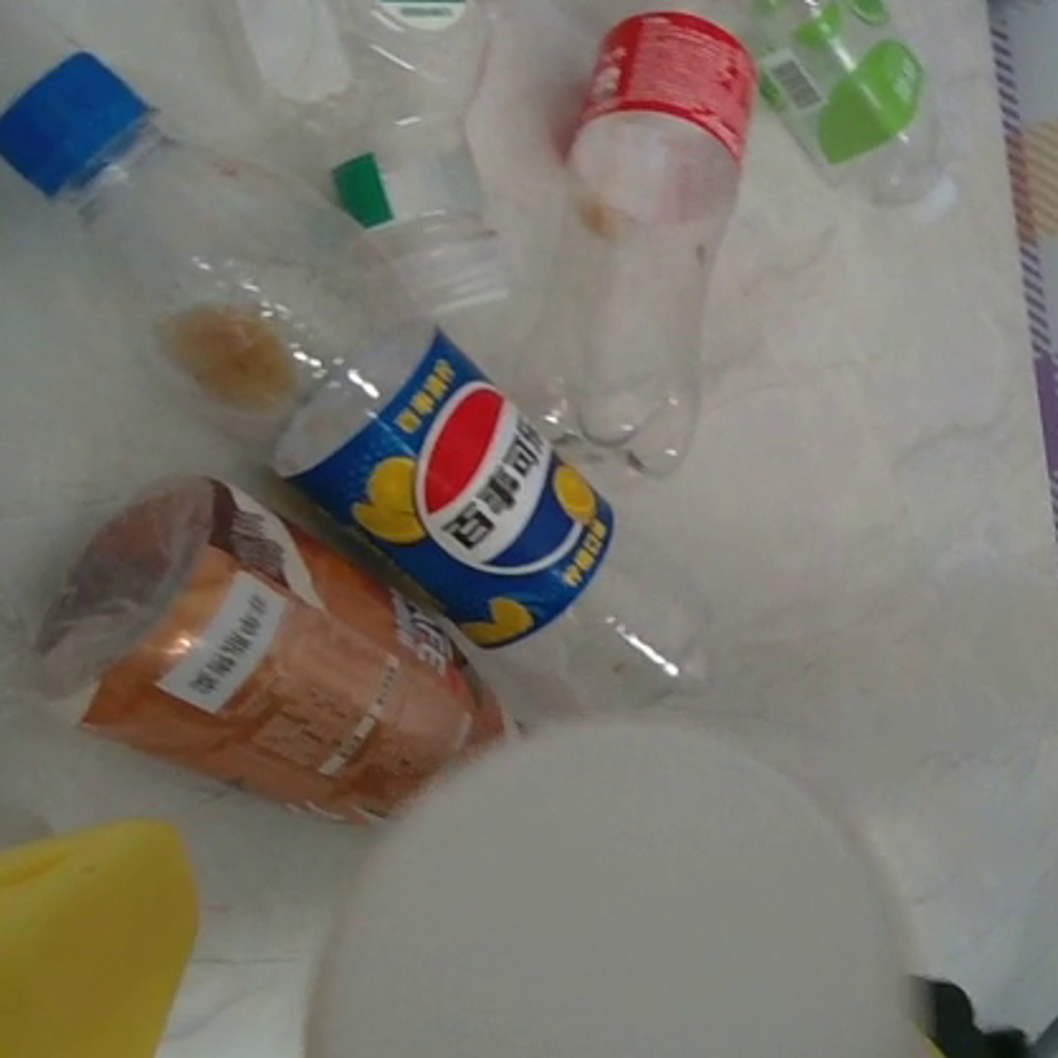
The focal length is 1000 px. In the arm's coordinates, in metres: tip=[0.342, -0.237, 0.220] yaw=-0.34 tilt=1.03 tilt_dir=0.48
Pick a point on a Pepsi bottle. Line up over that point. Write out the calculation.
Pepsi bottle: pixel (477, 504)
Spot straight below the gripper: (8, 790)
Error right in the image: about 0.081 m
Error up in the image: about 0.069 m
Image right, in the arm's axes = (cos(yaw), sin(yaw)) = (cos(-0.34), sin(-0.34)) = (0.943, -0.333)
Image up, in the arm's axes = (-sin(yaw), cos(yaw)) = (0.333, 0.943)
Move = error right * image right + error up * image up = 0.081 * (0.943, -0.333) + 0.069 * (0.333, 0.943) = (0.099, 0.038) m
Goal = tip + move = (0.342, -0.237) + (0.099, 0.038) = (0.441, -0.199) m
Length of the move = sqrt(0.099^2 + 0.038^2) = 0.106 m
Lined up already (within 0.02 m)? 0.106 >= 0.02, so no
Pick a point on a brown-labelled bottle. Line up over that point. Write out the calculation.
Brown-labelled bottle: pixel (261, 669)
Spot straight below the gripper: (8, 790)
Error right in the image: about 0.025 m
Error up in the image: about 0.026 m
Image right, in the arm's axes = (cos(yaw), sin(yaw)) = (cos(-0.34), sin(-0.34)) = (0.943, -0.333)
Image up, in the arm's axes = (-sin(yaw), cos(yaw)) = (0.333, 0.943)
Move = error right * image right + error up * image up = 0.025 * (0.943, -0.333) + 0.026 * (0.333, 0.943) = (0.032, 0.016) m
Goal = tip + move = (0.342, -0.237) + (0.032, 0.016) = (0.374, -0.221) m
Length of the move = sqrt(0.032^2 + 0.016^2) = 0.036 m
Lined up already (within 0.02 m)? 0.036 >= 0.02, so no
